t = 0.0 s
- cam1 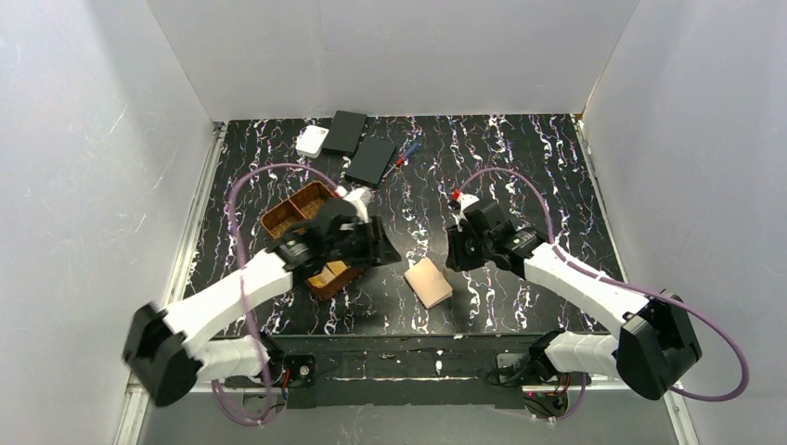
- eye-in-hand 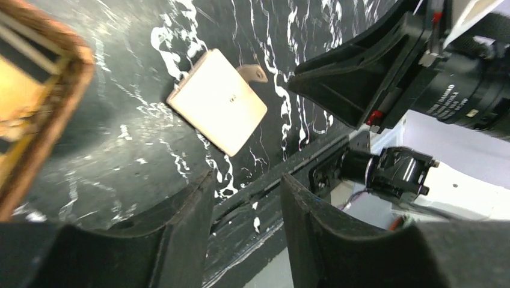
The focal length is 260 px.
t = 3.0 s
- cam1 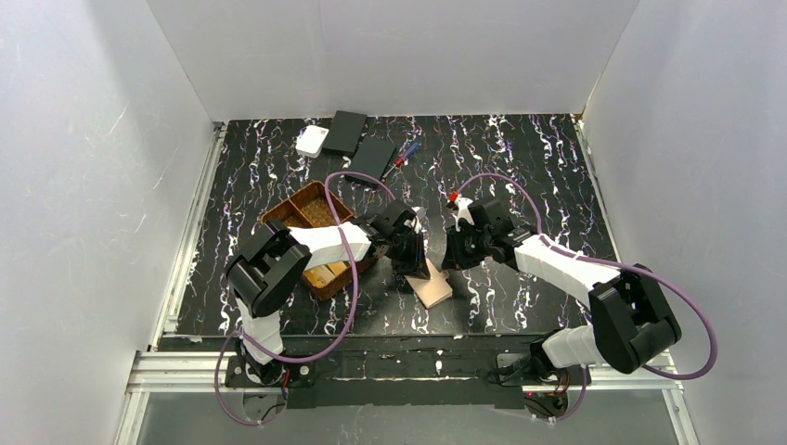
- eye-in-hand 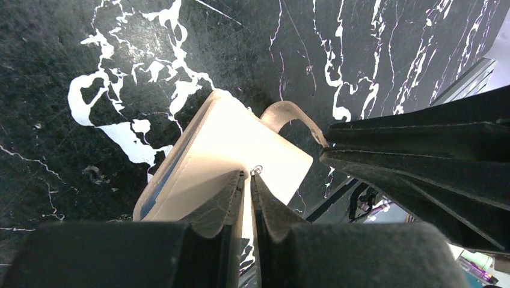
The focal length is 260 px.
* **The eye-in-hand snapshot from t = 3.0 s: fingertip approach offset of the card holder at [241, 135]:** 0.008 m.
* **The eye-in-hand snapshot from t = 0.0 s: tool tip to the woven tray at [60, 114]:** 0.118 m.
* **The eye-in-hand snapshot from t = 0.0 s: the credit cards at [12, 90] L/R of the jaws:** Left.
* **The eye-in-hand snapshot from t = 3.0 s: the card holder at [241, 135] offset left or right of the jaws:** Left: 0.002 m.
